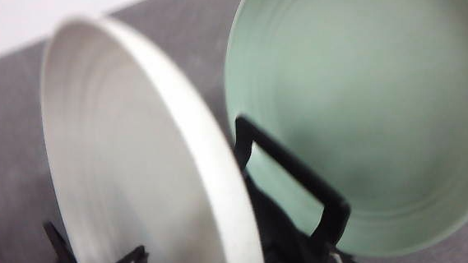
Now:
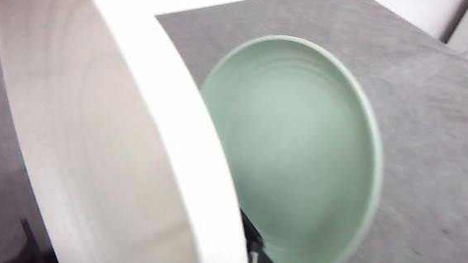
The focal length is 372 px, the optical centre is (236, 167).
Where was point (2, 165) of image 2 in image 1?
[32, 170]
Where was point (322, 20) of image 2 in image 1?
out of view
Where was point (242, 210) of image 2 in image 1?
[307, 172]
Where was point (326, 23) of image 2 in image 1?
out of view
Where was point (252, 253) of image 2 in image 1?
on the gripper
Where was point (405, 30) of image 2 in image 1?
out of view
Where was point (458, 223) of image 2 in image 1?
out of view
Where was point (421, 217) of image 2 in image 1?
out of view
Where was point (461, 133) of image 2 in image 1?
out of view
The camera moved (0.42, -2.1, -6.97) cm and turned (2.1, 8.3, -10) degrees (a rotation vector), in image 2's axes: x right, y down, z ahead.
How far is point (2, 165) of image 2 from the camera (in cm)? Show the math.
Same point in image 1: (32, 170)
Lens distortion: small
With the camera's turn undone = (32, 170) rotated by (-2.1, -8.3, 10) degrees = (-43, 141)
Shift in x = -43 - 2 = -45 px
Pixels from centre = -43 - 236 = -279 px
Depth = (focal length · move right - pixels from centre · move ahead) / shift = (372 · 0.42 - (-279) · (-6.97)) / (-45) = (156.24 - 1944.63) / (-45) = -1788.39 / (-45) = 39.7 cm
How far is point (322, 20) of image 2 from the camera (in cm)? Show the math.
Same point in image 1: out of view, so can't triangulate
Depth ≈ 73.7 cm
